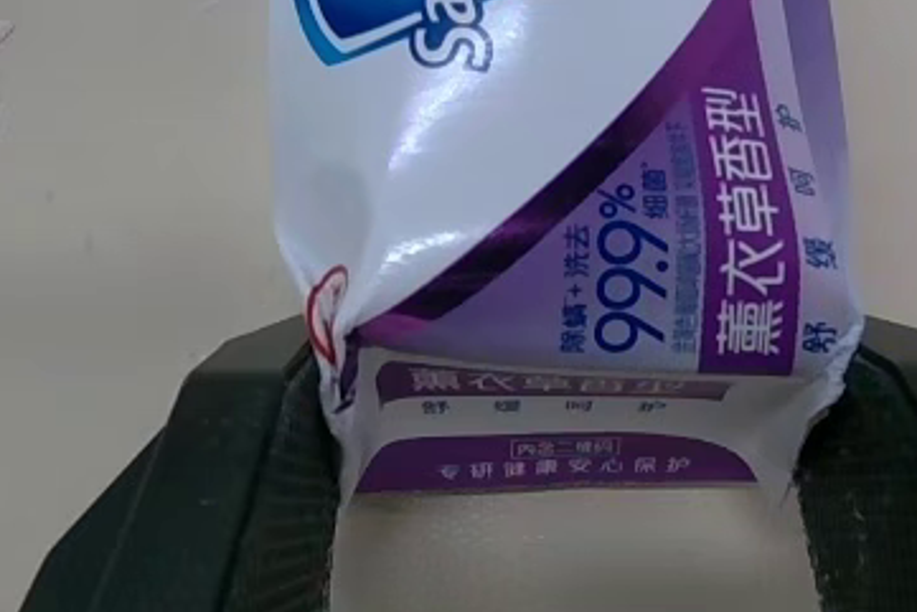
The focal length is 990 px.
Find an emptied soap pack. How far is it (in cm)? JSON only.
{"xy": [560, 125], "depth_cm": 8.0}
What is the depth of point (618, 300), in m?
0.078
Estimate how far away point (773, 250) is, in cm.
7.9
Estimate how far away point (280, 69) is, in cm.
9.1
